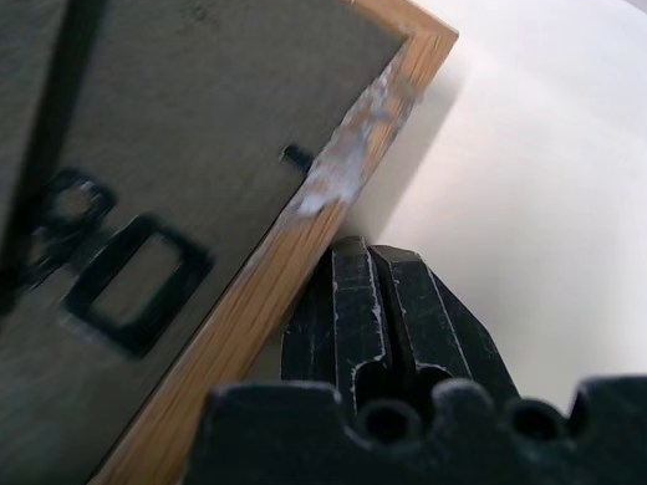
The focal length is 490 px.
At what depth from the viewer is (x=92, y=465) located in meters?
0.068

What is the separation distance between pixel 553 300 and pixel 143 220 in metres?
0.094

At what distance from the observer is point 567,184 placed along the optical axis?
13.4 centimetres

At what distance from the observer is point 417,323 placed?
0.069m

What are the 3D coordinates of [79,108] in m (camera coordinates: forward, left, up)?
(0.086, 0.043, 0.024)

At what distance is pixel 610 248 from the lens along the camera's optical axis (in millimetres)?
129

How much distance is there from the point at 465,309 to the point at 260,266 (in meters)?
0.034

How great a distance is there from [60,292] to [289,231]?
37 millimetres

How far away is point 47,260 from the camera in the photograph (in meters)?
0.076

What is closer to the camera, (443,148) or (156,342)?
(156,342)

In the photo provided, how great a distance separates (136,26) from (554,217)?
0.108 m

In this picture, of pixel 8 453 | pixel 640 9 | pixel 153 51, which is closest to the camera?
pixel 8 453

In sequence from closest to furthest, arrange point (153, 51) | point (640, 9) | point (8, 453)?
1. point (8, 453)
2. point (153, 51)
3. point (640, 9)

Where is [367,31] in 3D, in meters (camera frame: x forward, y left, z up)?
(0.110, -0.010, 0.047)

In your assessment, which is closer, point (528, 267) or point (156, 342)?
point (156, 342)

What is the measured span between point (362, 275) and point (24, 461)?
5.6 centimetres

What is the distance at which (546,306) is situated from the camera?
0.116 meters

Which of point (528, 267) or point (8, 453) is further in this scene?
point (528, 267)

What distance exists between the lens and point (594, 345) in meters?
0.115

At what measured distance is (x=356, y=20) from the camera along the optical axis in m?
0.110

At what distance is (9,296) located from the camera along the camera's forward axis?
74 mm

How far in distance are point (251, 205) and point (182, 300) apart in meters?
0.020

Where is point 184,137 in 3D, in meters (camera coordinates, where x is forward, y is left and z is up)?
(0.090, 0.025, 0.019)
